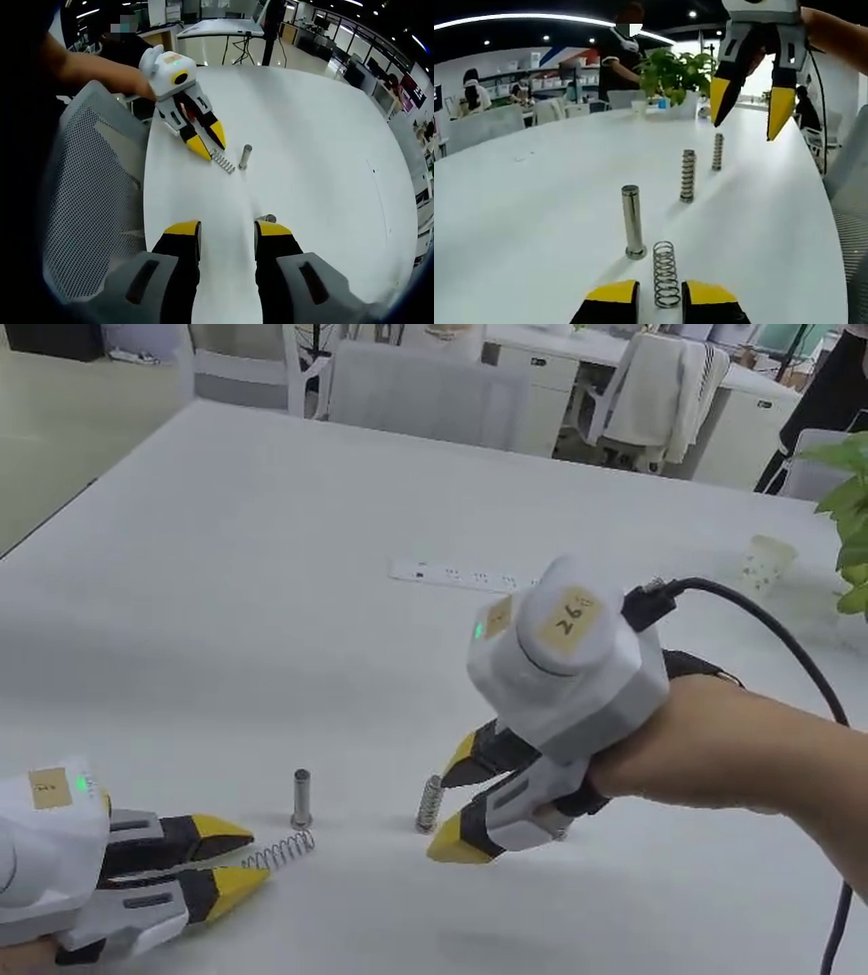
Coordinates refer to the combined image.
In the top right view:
Could you tell me how far apart the loose spring @ 664,273 and the bare upright metal pin @ 630,222 really are?
[1] 1.0 cm
[2] 2.1 cm
[3] 9.7 cm
[4] 4.5 cm
4
What is the depth value of the loose spring @ 664,273?
[1] 14.3 cm
[2] 22.2 cm
1
Say the depth of the bare upright metal pin @ 630,222.
[1] 14.3 cm
[2] 25.9 cm
[3] 7.9 cm
1
In the real world, how wide is the loose spring @ 664,273?
1.7 cm.
